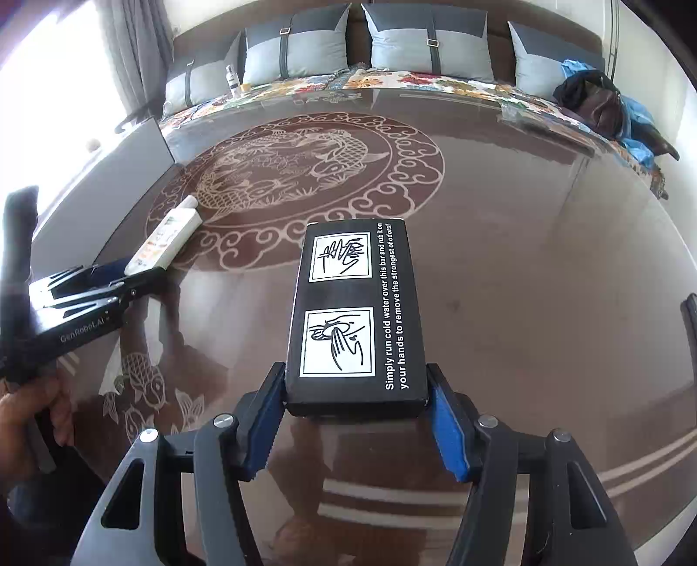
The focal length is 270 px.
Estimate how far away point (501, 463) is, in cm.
5.2
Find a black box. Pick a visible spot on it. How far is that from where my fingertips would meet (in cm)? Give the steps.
Where the fingertips would meet: at (355, 372), depth ~ 12.9 cm
Black box: at (355, 314), depth ~ 11.1 cm
Forward = object depth - fingertip depth = 11.1 - 12.9 = -1.8 cm
Right of the fingertips ~ 0.0 cm
Down from the fingertips ~ -3.0 cm
Total distance = sqrt(forward**2 + right**2 + down**2) = sqrt((-1.8)**2 + 0.0**2 + (-3.0)**2) = 3.5 cm
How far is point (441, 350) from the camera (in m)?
0.137
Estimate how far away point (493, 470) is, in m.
0.051
